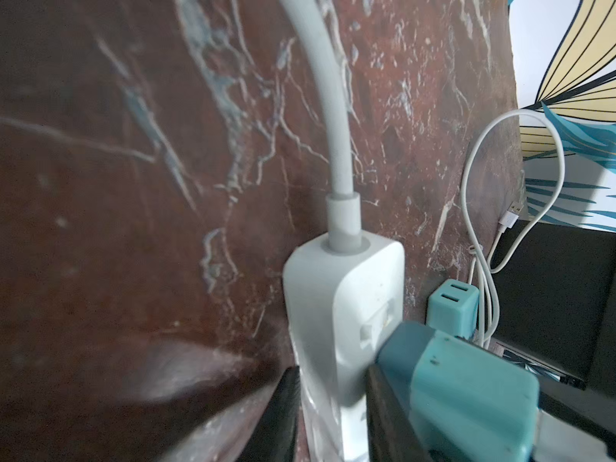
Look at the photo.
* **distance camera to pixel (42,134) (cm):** 5.0
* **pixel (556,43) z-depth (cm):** 22.0
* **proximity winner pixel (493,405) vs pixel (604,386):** pixel (493,405)
